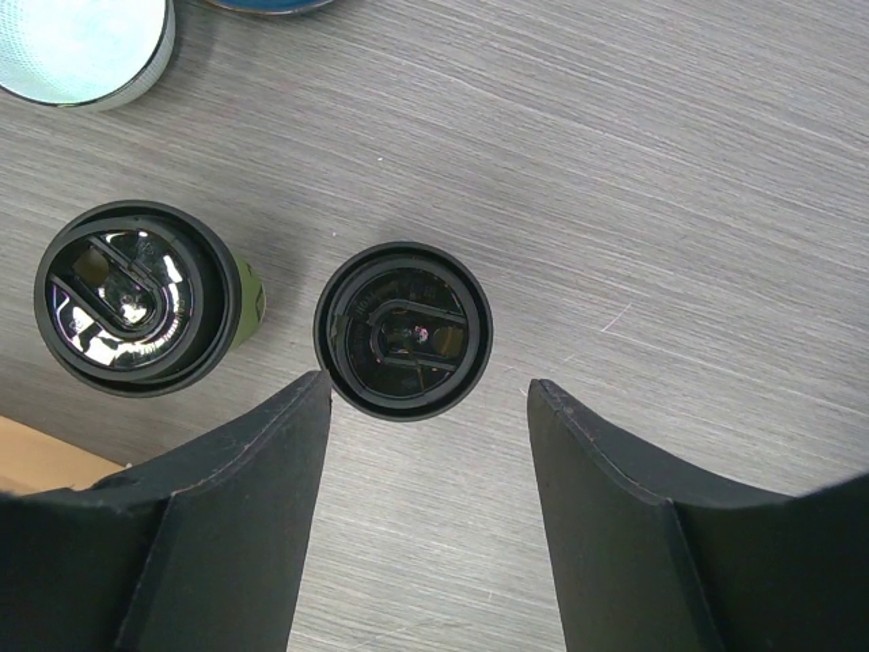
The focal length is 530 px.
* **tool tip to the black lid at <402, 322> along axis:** 8.5 centimetres.
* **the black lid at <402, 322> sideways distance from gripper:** 1.4 centimetres to the left.
